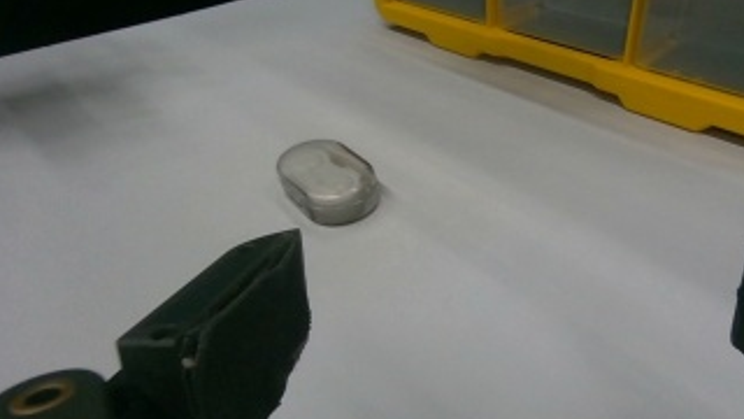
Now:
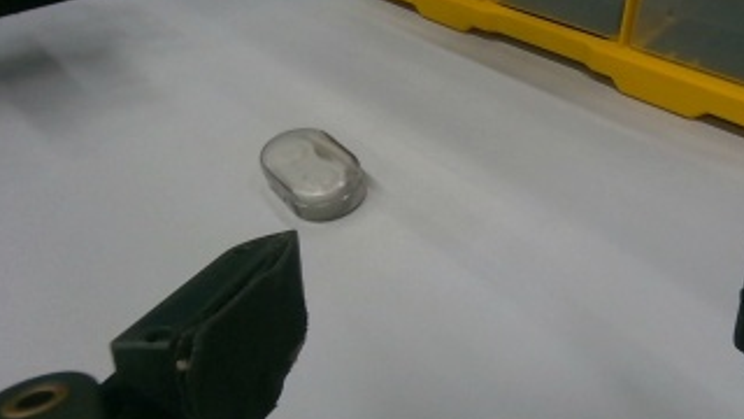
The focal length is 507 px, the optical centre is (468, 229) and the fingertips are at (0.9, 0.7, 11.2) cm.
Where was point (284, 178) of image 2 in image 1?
[300, 183]
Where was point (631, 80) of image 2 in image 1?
[636, 97]
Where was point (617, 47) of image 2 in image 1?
[622, 66]
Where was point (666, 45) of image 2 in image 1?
[669, 64]
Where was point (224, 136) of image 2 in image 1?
[240, 150]
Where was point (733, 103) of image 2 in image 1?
[737, 114]
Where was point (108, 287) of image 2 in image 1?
[119, 289]
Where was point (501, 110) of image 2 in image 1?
[510, 126]
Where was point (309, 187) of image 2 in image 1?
[324, 191]
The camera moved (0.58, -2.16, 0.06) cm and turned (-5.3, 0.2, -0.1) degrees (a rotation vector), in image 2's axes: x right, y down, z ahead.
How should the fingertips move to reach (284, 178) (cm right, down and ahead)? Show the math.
In image 1: (300, 183)
Lens distortion: small
With the camera's turn undone = (300, 183) rotated by (5.3, -0.2, 0.1) degrees = (296, 135)
Parallax in y = 135 - 178 = -43 px
Pixels from centre = 135 - 229 = -94 px
Depth = (focal length * move down - pixels from centre * move ahead) / parallax = (507 * (-2.16) - (-94) * 0.06) / (-43) = (-1095.12 - (-5.64)) / (-43) = -1089.48 / (-43) = 25.3 cm
Right of the camera = (x - centre x) * depth / focal length = (284 - 468) * 25.3 / 507 = -9.2 cm
Down from the camera = (y - centre y) * depth / focal length = (178 - 229) * 25.3 / 507 = -2.5 cm
Offset = (right, down, depth) - fingertips = (-9.2, -2.5, 25.3) - (0.9, 0.7, 11.2) = (-10.1, -3.2, 14.1) cm
If I closed now, would that point be between the fingertips? no
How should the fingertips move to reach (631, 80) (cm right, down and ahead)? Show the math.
In image 1: (636, 97)
Lens distortion: small
With the camera's turn undone = (636, 97) rotated by (5.3, -0.2, 0.1) degrees = (639, 46)
Parallax in y = 46 - 80 = -34 px
Pixels from centre = 46 - 229 = -183 px
Depth = (focal length * move down - pixels from centre * move ahead) / parallax = (507 * (-2.16) - (-183) * 0.06) / (-34) = (-1095.12 - (-10.98)) / (-34) = -1084.14 / (-34) = 31.9 cm
Right of the camera = (x - centre x) * depth / focal length = (631 - 468) * 31.9 / 507 = 10.3 cm
Down from the camera = (y - centre y) * depth / focal length = (80 - 229) * 31.9 / 507 = -9.4 cm
Offset = (right, down, depth) - fingertips = (10.3, -9.4, 31.9) - (0.9, 0.7, 11.2) = (9.4, -10.1, 20.7) cm
If I closed now, would that point be between the fingertips? no
